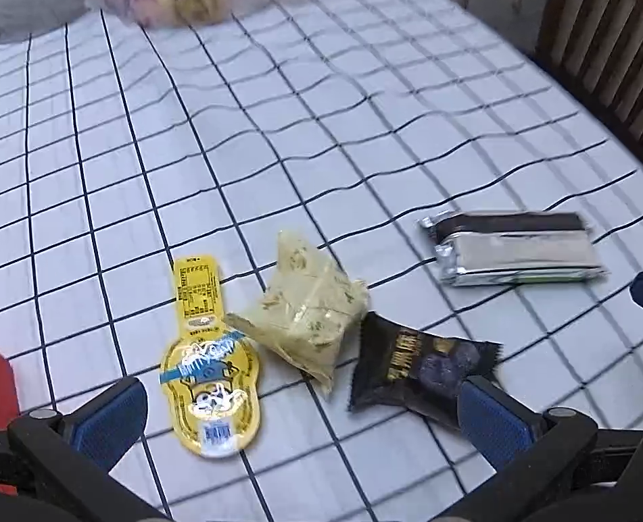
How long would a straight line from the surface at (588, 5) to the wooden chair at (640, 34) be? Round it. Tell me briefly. Straight line: 13 cm.
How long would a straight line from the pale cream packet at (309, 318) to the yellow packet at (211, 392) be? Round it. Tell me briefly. Straight line: 7 cm.
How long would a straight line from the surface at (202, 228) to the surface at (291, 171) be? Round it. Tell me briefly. Straight line: 8 cm.
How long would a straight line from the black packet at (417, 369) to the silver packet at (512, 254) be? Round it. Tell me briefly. Straight line: 10 cm.
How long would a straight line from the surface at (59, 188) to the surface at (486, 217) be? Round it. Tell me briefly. Straight line: 30 cm.
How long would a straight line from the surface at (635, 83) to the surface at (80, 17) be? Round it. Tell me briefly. Straight line: 99 cm.
